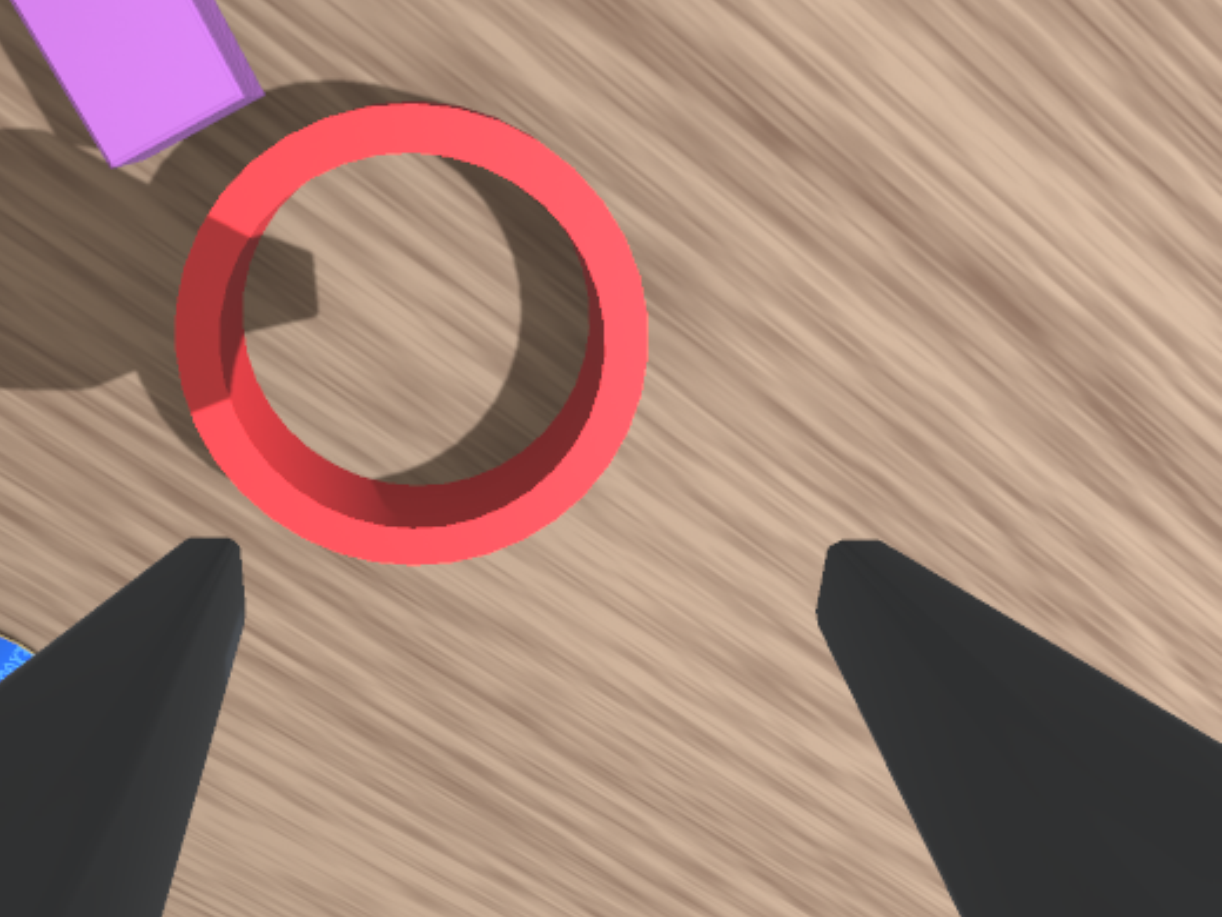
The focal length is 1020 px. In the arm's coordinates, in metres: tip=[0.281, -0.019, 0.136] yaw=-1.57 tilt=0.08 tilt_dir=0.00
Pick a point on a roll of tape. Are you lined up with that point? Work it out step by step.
Roll of tape: at (367, 501)
Spot straight below the gripper: (494, 342)
Error right in the image ≈ -0.028 m
Error up in the image ≈ -0.033 m
Image right, in the arm's axes = (cos(yaw), sin(yaw)) = (cos(-1.57), sin(-1.57)) = (0.001, -1.000)
Image up, in the arm's axes = (-sin(yaw), cos(yaw)) = (1.000, 0.001)
Move = error right × image right + error up × image up = -0.028 × (0.001, -1.000) + (-0.033) × (1.000, 0.001) = (-0.033, 0.028) m
Goal = tip + move = (0.281, -0.019) + (-0.033, 0.028) = (0.248, 0.009) m
Length of the move = √((-0.033)² + 0.028²) = 0.043 m
Lined up (within 0.02 m)? 0.043 ≥ 0.02, so no
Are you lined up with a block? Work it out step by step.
Block: at (121, 17)
Spot straight below the gripper: (494, 342)
Error right in the image ≈ -0.068 m
Error up in the image ≈ 0.064 m
Image right, in the arm's axes = (cos(yaw), sin(yaw)) = (cos(-1.57), sin(-1.57)) = (0.001, -1.000)
Image up, in the arm's axes = (-sin(yaw), cos(yaw)) = (1.000, 0.001)
Move = error right × image right + error up × image up = -0.068 × (0.001, -1.000) + 0.064 × (1.000, 0.001) = (0.064, 0.068) m
Goal = tip + move = (0.281, -0.019) + (0.064, 0.068) = (0.345, 0.049) m
Length of the move = √(0.064² + 0.068²) = 0.093 m
Lined up (within 0.02 m)? 0.093 ≥ 0.02, so no
